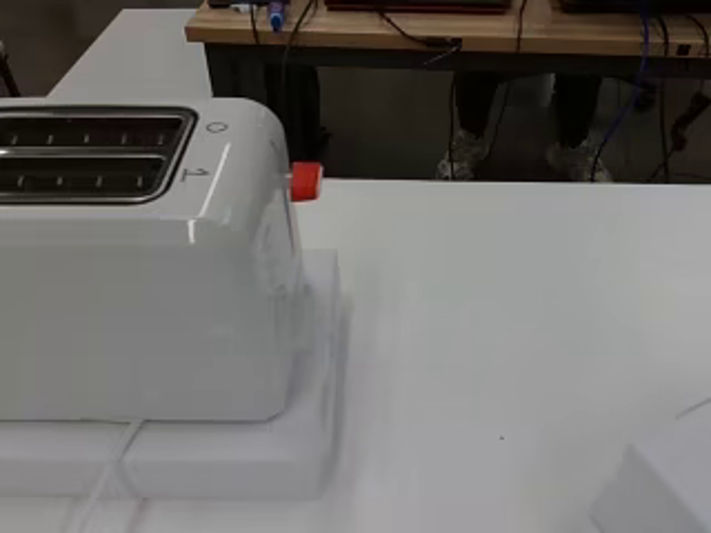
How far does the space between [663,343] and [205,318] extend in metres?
0.417

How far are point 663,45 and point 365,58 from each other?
468 millimetres

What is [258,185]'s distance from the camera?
0.415 metres

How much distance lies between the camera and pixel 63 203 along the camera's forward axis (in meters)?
0.385

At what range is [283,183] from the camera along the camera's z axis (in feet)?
1.527

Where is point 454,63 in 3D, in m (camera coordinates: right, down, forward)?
(0.159, -0.339, 1.125)

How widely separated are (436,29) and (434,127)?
2.737 feet

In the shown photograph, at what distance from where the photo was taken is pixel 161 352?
43.1 centimetres

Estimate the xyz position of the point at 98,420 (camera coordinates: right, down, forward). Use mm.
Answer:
(-187, 111, 489)

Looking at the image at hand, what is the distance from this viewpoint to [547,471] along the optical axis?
51.8 cm

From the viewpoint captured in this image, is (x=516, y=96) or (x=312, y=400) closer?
(x=312, y=400)

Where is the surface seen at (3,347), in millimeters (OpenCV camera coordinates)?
(-227, 52, 434)

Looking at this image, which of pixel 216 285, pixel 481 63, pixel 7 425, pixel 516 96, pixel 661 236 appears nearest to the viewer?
pixel 216 285

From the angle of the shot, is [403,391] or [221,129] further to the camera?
[403,391]

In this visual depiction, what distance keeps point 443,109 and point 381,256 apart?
4.581 feet

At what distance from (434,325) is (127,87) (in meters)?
1.013

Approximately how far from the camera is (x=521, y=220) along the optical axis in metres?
0.738

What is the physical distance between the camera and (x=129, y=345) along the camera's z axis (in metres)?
0.428

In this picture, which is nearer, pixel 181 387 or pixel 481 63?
pixel 181 387

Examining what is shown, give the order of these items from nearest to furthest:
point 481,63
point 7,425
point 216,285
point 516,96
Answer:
point 216,285, point 7,425, point 481,63, point 516,96

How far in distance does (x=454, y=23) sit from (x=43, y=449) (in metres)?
0.915

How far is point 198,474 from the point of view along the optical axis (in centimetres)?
48.4

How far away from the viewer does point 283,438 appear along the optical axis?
1.571 ft
